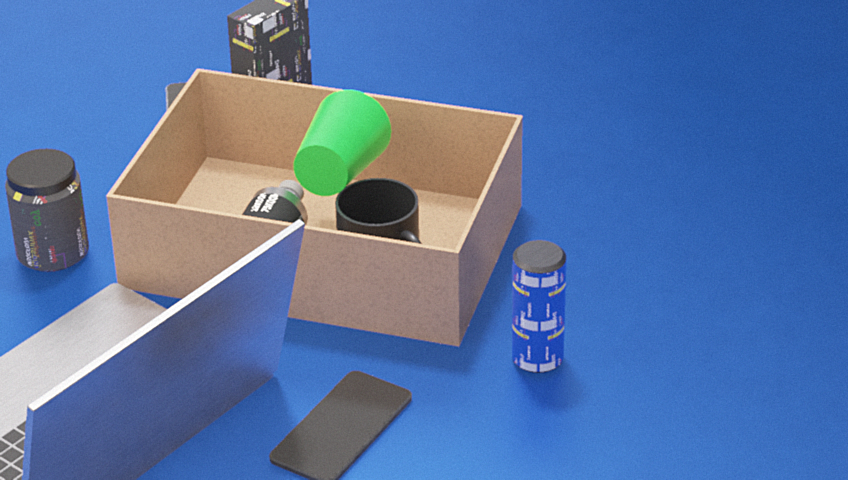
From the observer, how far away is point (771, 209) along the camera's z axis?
240.5 centimetres

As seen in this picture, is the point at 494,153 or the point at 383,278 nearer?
the point at 383,278

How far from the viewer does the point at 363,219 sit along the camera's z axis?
2.312 meters

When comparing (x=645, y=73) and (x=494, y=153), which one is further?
(x=645, y=73)

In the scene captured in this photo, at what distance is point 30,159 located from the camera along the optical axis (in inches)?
90.68

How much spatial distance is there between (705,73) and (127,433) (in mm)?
976

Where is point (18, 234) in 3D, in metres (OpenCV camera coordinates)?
(-0.435, -0.006, 2.310)

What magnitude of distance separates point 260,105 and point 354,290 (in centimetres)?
32.2

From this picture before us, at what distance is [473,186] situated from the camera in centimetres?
241.7

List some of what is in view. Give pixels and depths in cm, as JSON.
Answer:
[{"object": "phone", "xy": [340, 427], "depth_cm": 210.7}, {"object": "can", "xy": [538, 306], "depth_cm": 212.6}]

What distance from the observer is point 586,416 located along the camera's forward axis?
6.976ft

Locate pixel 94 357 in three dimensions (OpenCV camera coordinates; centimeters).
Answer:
(-33.6, 12.0, 219.4)

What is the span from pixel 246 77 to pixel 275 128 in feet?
0.229

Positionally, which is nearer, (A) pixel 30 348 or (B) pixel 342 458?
(B) pixel 342 458

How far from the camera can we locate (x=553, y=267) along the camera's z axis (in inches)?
82.87

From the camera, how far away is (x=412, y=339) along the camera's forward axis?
2.229 metres

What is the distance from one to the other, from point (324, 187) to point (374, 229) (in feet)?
0.267

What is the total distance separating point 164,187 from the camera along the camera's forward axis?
93.83 inches
